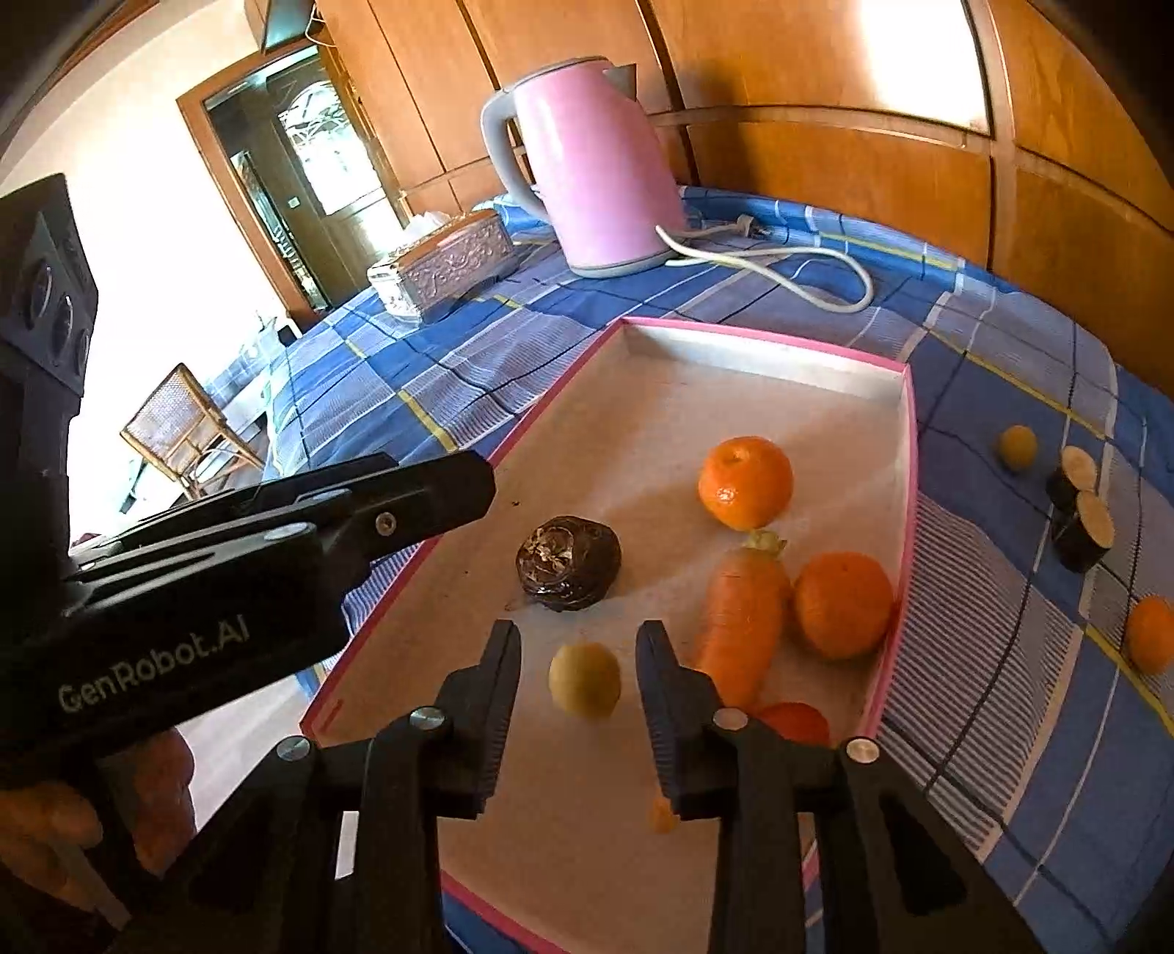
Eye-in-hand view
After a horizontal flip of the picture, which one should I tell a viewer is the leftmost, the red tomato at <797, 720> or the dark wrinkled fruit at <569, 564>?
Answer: The red tomato
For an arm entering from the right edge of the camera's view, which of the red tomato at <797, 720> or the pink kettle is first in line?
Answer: The red tomato
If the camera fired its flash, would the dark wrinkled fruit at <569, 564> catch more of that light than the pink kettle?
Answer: Yes
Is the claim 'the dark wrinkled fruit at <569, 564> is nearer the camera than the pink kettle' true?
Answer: Yes
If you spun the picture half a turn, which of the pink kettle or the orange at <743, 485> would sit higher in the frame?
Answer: The orange
